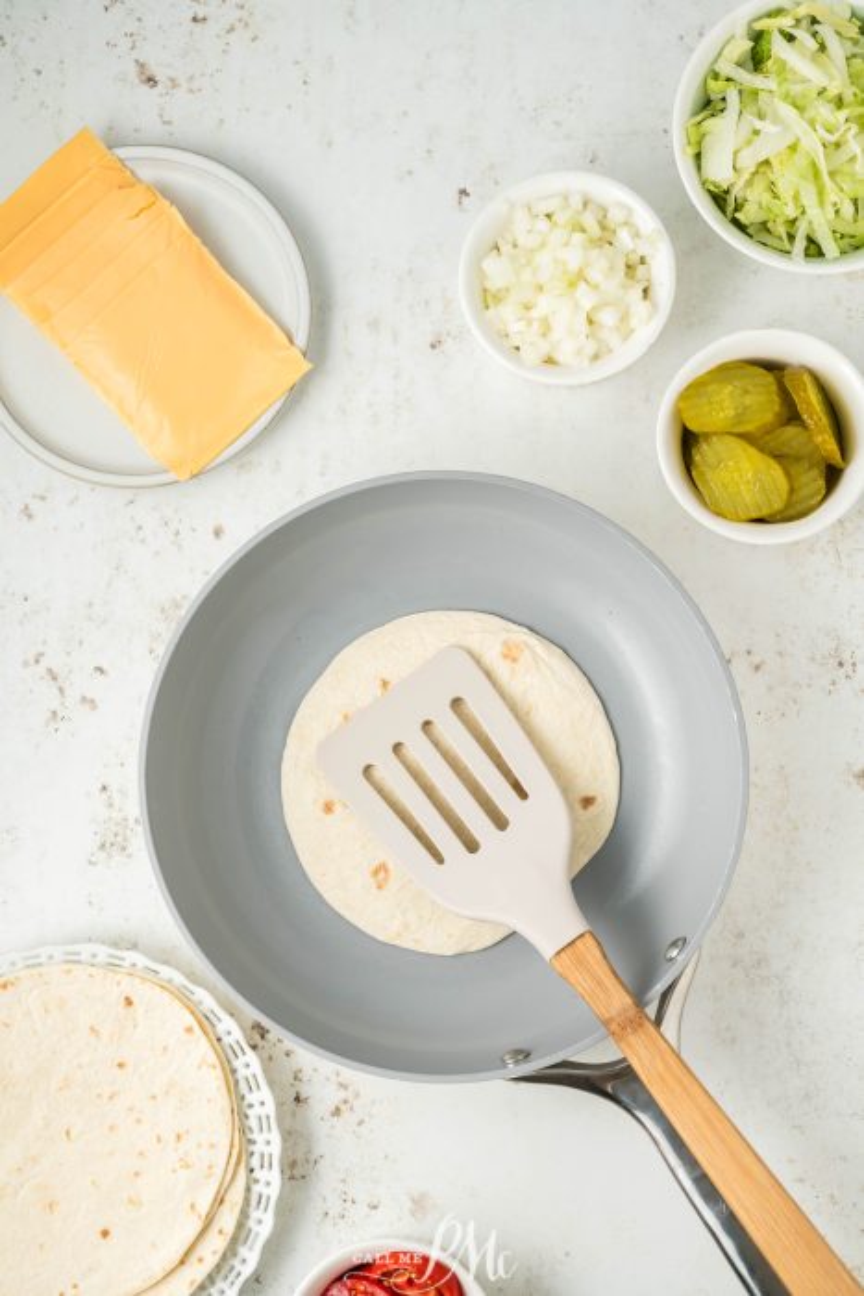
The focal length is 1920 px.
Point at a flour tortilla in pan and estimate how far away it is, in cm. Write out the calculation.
Position in the image: (530, 700)
Opposite edges: (311, 878), (567, 656)
Apparent size = √((567 − 311)² + (878 − 656)²) = 339 px
True size ≈ 16.3 cm
Depth = focal length × true size ÷ apparent size = 1920 × 16.3 ÷ 339 = 92.3 cm
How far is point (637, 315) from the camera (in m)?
0.935
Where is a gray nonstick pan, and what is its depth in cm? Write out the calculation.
Position in the image: (269, 684)
Opposite edges: (191, 939), (685, 595)
Apparent size = √((685 − 191)² + (939 − 595)²) = 602 px
True size ≈ 29.1 cm
Depth = focal length × true size ÷ apparent size = 1920 × 29.1 ÷ 602 = 92.8 cm
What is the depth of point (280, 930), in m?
0.938
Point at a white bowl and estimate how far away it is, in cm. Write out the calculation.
Position in the image: (494, 228)
Opposite edges: (463, 249), (672, 300)
Apparent size = √((672 − 463)² + (300 − 249)²) = 215 px
True size ≈ 10.5 cm
Depth = focal length × true size ÷ apparent size = 1920 × 10.5 ÷ 215 = 93.8 cm
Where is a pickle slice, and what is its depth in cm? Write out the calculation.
Position in the image: (735, 400)
Opposite edges: (678, 402), (789, 398)
Apparent size = √((789 − 678)² + (402 − 398)²) = 111 px
True size ≈ 5.2 cm
Depth = focal length × true size ÷ apparent size = 1920 × 5.2 ÷ 111 = 89.9 cm
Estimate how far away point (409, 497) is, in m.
0.922
